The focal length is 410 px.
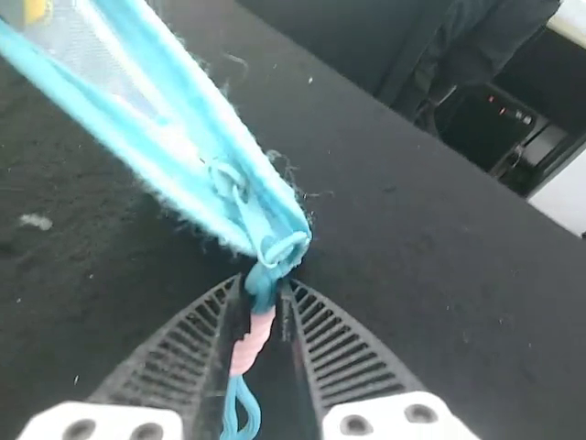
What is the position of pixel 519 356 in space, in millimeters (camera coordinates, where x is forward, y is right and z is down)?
(275, 145, 90)

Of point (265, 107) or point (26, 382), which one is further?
point (265, 107)

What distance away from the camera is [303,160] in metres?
0.330

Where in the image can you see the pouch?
[184,137]

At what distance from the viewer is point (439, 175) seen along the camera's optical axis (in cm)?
37.2

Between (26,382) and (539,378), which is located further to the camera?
(539,378)

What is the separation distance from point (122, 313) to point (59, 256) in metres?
0.048

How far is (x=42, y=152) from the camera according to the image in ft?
0.856

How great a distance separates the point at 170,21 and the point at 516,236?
1.216 feet

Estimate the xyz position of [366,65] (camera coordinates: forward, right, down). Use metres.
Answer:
(0.642, 0.103, -0.240)

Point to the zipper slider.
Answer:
[282,248]

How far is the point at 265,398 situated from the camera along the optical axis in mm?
211

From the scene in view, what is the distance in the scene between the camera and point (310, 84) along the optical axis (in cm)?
40.1

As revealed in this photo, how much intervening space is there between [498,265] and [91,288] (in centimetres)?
28.4

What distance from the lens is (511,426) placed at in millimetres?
243

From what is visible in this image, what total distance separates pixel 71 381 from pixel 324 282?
5.72 inches

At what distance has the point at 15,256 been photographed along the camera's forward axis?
0.216 m

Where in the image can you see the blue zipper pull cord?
[255,342]

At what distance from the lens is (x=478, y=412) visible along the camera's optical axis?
0.796ft

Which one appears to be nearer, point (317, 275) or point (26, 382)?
point (26, 382)
